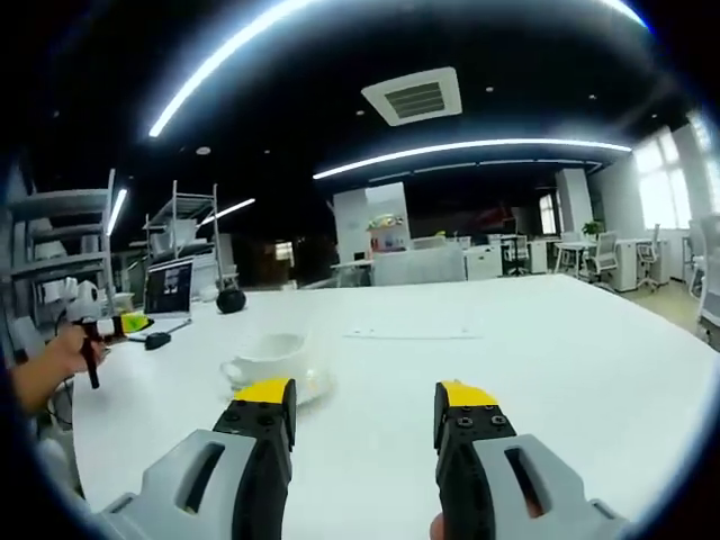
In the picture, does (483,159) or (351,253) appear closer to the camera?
(483,159)

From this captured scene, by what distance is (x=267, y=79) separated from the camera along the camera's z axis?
1545 millimetres

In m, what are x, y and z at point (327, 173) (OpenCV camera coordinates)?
(-0.706, -1.900, 4.309)

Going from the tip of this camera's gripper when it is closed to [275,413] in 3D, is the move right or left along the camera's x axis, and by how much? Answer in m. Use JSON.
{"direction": "left", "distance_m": 0.045}

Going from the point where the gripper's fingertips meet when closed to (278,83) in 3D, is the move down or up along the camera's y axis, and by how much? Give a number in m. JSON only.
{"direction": "up", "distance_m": 1.879}

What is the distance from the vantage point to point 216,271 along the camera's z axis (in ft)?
8.03

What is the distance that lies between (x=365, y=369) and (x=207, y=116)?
2.96 metres

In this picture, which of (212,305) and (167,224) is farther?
(167,224)

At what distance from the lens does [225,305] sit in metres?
0.84

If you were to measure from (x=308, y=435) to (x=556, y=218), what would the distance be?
20.092 ft

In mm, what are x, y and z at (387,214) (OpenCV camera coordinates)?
(417, -1027, 4164)

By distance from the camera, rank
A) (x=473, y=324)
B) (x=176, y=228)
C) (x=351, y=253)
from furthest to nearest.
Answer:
(x=351, y=253)
(x=176, y=228)
(x=473, y=324)

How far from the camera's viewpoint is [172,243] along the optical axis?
6.739 ft

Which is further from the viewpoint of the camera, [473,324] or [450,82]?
[450,82]

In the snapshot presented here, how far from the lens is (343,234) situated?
19.139 ft

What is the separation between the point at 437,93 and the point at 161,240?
3844 mm

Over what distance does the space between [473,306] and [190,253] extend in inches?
111.48

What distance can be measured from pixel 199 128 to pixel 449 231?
4912 mm

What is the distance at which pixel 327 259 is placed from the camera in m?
5.60

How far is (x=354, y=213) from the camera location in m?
5.68

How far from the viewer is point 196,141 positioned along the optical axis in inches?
85.30

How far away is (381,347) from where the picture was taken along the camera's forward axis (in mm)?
425

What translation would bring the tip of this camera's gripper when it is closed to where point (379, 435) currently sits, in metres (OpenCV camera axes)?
(0.004, 0.109, 0.068)

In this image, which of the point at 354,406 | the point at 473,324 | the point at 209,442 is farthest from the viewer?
the point at 473,324

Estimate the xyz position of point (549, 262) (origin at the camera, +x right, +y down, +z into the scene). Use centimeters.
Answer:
(404.8, -19.4, 403.6)

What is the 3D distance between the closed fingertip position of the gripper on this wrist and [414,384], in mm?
191

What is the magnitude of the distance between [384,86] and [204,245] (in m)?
2.58
